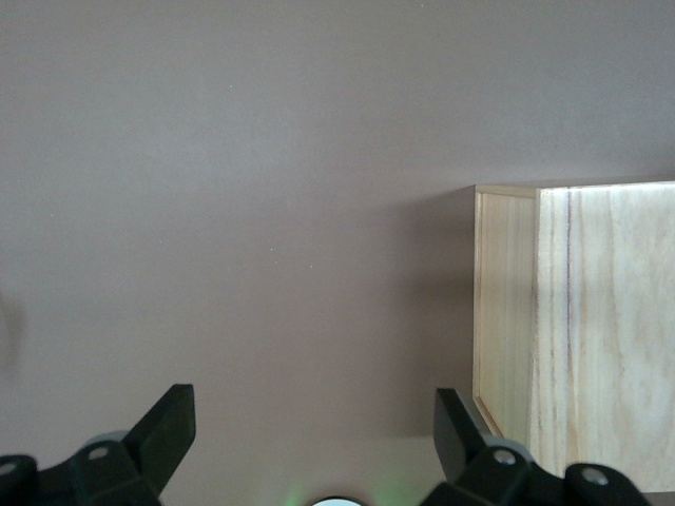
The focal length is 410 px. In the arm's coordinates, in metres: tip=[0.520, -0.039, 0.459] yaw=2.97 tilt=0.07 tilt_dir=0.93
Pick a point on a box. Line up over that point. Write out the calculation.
Box: at (574, 338)
Where the gripper would land: (343, 253)
Offset right in the image ≈ 0.242 m
Offset up in the image ≈ -0.064 m
Image right, in the arm's axes = (cos(yaw), sin(yaw)) = (cos(2.97), sin(2.97)) = (-0.985, 0.171)
Image up, in the arm's axes = (-sin(yaw), cos(yaw)) = (-0.171, -0.985)
Move = offset right · image right + offset up · image up = 0.242 · (-0.985, 0.171) + (-0.064) · (-0.171, -0.985) = (-0.227, 0.104) m
New position = tip + move = (0.520, -0.039) + (-0.227, 0.104) = (0.293, 0.065) m
Distance to move = √((-0.227)² + 0.104²) = 0.250 m
Already lined up (within 0.02 m)? 0.250 ≥ 0.02, so no
